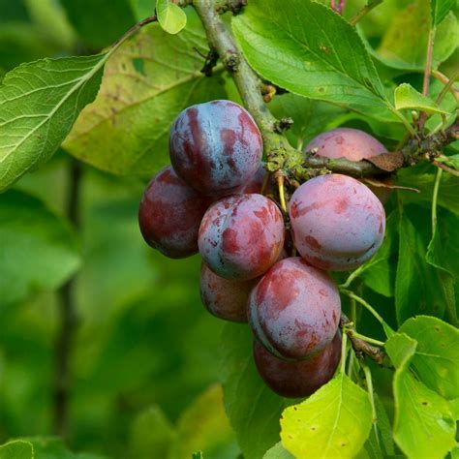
(1) Camera distance of the ripening fruit seen at (294, 309), in centimetres? Answer in a sentence.
Solution: The image puts the ripening fruit seen at (294, 309) at a depth of 52.7 cm.
(2) Range to the cluster of plums seen at (258, 236), in centimetres? Answer in a sentence.
Solution: The cluster of plums seen at (258, 236) sits 52.6 cm from the camera.
(3) how far away is the surface at (213, 14) from the camera in this shot
(in centimetres) Answer in a sentence.
Solution: In camera coordinates, the surface at (213, 14) has a depth of 60.5 cm.
